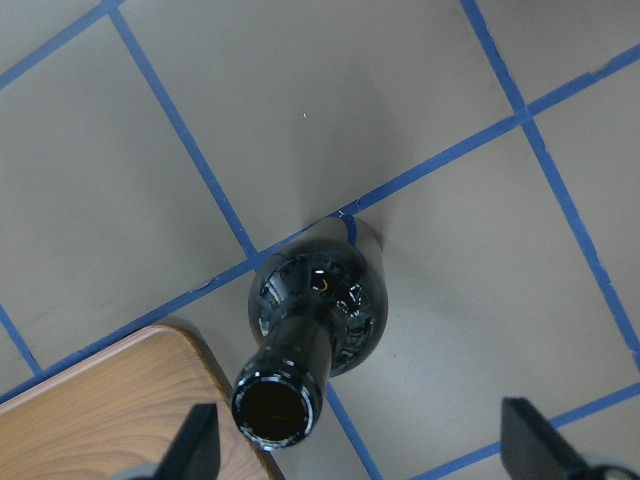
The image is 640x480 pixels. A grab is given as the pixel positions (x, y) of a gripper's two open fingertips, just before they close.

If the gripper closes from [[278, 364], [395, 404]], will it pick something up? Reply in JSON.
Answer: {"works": false, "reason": "finger_hits_object"}

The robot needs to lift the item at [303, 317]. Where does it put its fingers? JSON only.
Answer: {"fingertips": [[234, 320], [362, 375]]}

